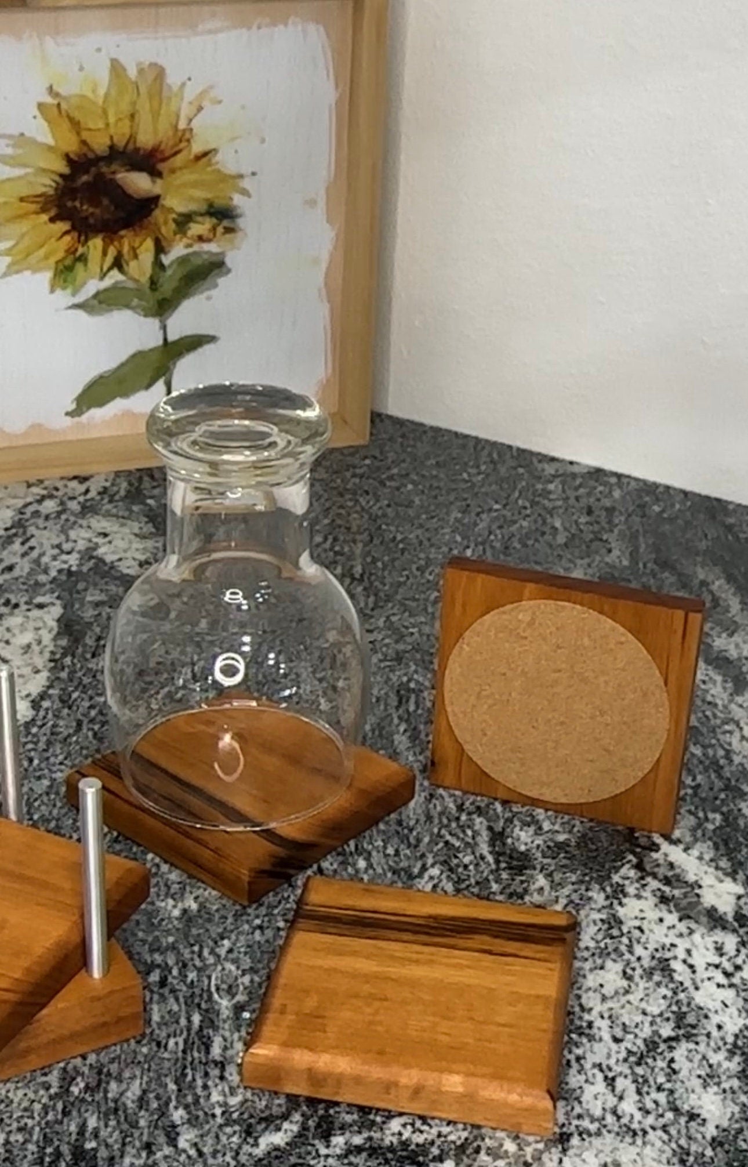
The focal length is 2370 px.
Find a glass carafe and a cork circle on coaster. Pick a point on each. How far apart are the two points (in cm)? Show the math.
Glass carafe: pixel (238, 623), depth ≈ 91.6 cm
Cork circle on coaster: pixel (555, 700), depth ≈ 88.4 cm
Gap in the image plane ≈ 12.3 cm
Depth gap = 91.6 - 88.4 = 3.2 cm
Straight-line distance = √(gap in the image plane² + depth gap²) = √(12.3² + 3.2²) = 12.7 cm
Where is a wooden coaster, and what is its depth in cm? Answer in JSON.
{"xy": [253, 850], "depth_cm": 85.7}
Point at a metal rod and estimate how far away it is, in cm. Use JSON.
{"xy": [92, 877], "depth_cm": 76.6}
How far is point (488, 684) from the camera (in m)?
0.892
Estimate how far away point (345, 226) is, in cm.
118.4
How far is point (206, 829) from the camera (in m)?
0.868
